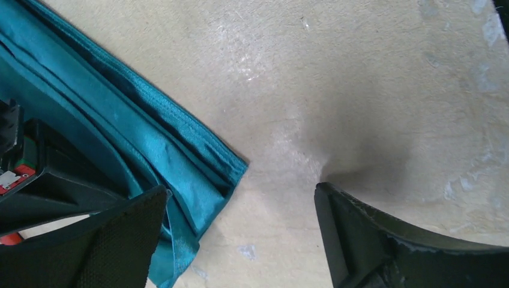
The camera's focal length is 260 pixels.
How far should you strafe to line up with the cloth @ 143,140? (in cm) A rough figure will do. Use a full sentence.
For the fingers to line up with the cloth @ 143,140, the hand should shift 7 cm left.
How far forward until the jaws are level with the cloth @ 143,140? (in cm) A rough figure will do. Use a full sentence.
The along-axis distance from the fingertips to the cloth @ 143,140 works out to 4 cm.
